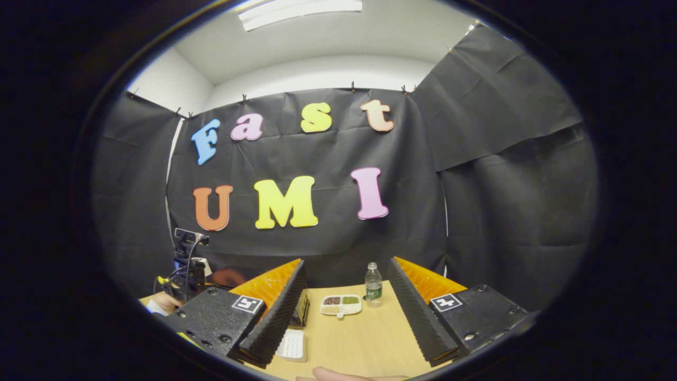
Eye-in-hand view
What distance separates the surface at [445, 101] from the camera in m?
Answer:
0.703 meters
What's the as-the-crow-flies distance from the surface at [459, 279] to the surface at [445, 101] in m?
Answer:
1.181 meters
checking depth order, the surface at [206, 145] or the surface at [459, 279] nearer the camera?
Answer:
the surface at [459, 279]
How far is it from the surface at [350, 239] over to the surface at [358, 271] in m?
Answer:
0.224 meters
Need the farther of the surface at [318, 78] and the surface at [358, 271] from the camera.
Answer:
the surface at [318, 78]
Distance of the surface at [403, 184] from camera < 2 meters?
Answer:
yes
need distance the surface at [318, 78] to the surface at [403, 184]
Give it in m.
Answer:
1.076 meters
